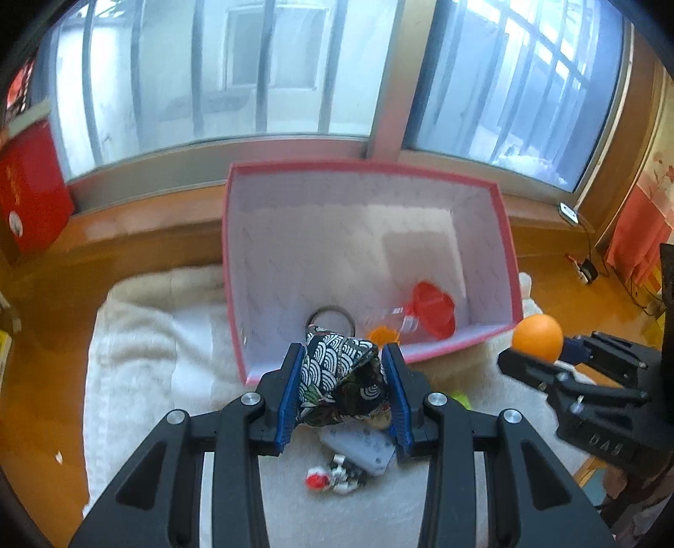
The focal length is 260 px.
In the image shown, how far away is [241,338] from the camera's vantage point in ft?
0.593

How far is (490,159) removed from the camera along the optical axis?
411 mm

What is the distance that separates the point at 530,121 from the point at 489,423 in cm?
61.5

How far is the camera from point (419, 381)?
0.086 metres

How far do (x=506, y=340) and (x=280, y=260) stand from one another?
11.91 inches

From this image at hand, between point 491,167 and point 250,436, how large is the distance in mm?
532

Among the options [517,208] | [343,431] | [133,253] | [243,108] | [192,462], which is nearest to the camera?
[192,462]

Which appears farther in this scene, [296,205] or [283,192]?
[296,205]

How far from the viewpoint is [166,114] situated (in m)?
0.295

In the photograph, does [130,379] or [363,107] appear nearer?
[130,379]

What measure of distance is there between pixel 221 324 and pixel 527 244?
55.2cm

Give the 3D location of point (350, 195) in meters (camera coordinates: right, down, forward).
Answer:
(0.009, -0.091, 0.261)

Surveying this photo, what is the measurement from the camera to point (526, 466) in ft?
0.142

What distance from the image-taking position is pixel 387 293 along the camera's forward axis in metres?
0.283

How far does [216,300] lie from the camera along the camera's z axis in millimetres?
278

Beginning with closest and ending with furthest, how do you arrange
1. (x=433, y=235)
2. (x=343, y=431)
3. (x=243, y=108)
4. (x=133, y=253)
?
(x=343, y=431) < (x=133, y=253) < (x=433, y=235) < (x=243, y=108)

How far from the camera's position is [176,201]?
269mm

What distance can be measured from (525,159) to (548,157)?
10.9 cm

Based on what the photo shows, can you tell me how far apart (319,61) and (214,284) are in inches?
15.21

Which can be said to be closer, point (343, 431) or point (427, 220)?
point (343, 431)

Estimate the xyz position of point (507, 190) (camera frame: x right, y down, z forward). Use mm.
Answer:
(350, -195, 440)

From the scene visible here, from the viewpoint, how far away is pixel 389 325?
0.861 ft

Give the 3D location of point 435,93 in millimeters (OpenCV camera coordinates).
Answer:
(143, -291, 301)
